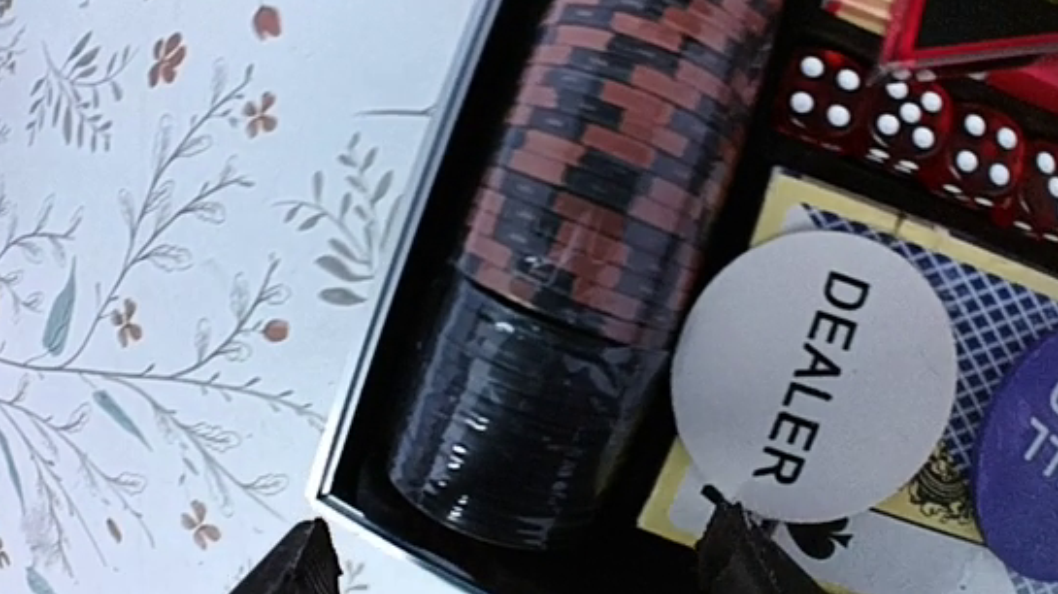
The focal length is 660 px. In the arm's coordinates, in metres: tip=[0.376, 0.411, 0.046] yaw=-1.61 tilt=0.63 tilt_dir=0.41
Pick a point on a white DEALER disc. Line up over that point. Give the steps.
White DEALER disc: pixel (814, 354)
Spot straight below the gripper: (524, 545)
Error right in the image ≈ 0.046 m
Error up in the image ≈ 0.029 m
Image right, in the arm's axes = (cos(yaw), sin(yaw)) = (cos(-1.61), sin(-1.61)) = (-0.039, -0.999)
Image up, in the arm's axes = (-sin(yaw), cos(yaw)) = (0.999, -0.039)
Move = error right × image right + error up × image up = 0.046 × (-0.039, -0.999) + 0.029 × (0.999, -0.039) = (0.027, -0.047) m
Target = tip + move = (0.376, 0.411) + (0.027, -0.047) = (0.403, 0.364) m
Length of the move = √(0.027² + (-0.047)²) = 0.054 m
Lined up already (within 0.02 m)? 0.054 ≥ 0.02, so no
